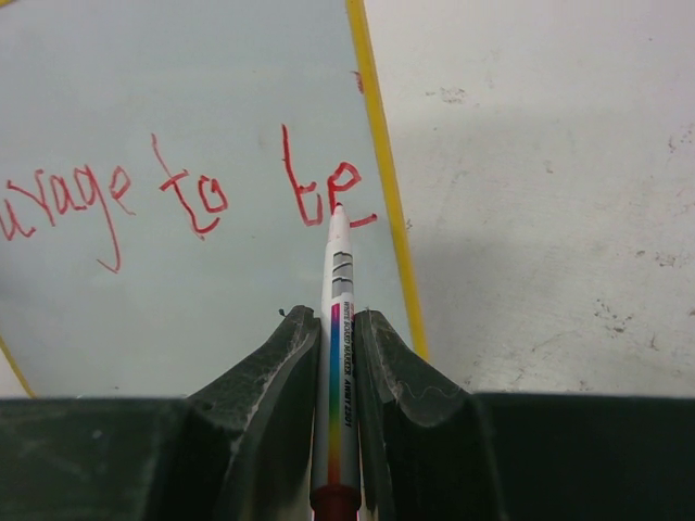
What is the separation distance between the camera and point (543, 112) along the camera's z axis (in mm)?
372

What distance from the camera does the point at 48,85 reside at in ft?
0.820

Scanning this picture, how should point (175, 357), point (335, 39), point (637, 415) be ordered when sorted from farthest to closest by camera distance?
point (175, 357) → point (335, 39) → point (637, 415)

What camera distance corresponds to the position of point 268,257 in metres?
0.247

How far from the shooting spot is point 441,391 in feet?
0.264

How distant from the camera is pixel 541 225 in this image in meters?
0.330

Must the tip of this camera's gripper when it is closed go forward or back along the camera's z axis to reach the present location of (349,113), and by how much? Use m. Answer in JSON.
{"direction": "forward", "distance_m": 0.050}

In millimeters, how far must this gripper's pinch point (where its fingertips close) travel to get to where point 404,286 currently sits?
82

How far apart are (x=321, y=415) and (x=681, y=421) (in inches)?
3.28

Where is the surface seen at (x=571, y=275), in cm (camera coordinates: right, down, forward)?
(14.6, 1.0, 30.7)

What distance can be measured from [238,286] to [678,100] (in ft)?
1.093

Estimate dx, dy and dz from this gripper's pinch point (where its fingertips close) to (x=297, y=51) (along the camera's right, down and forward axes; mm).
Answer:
(-18, -106, 47)

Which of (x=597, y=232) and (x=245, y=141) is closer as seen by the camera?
(x=245, y=141)

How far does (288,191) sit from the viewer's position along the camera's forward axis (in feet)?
0.741

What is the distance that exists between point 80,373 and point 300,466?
0.333 m

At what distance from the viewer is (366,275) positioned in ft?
0.754

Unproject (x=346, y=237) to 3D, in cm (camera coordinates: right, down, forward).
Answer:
(0.0, -0.9, 17.6)

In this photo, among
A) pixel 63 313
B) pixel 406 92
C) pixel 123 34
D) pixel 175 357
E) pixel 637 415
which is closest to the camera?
pixel 637 415

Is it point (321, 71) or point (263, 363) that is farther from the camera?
point (321, 71)

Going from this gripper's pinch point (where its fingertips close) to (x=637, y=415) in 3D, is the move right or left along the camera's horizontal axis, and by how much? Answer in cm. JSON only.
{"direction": "right", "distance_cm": 2.3}

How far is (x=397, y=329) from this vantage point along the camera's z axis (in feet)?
0.778

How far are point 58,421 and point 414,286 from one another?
0.199 m

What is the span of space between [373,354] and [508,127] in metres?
0.329

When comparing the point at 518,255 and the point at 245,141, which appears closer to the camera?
the point at 245,141

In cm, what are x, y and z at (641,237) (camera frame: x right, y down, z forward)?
(18.9, -1.5, 30.2)

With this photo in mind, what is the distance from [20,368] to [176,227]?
0.241m

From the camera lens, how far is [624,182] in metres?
0.322
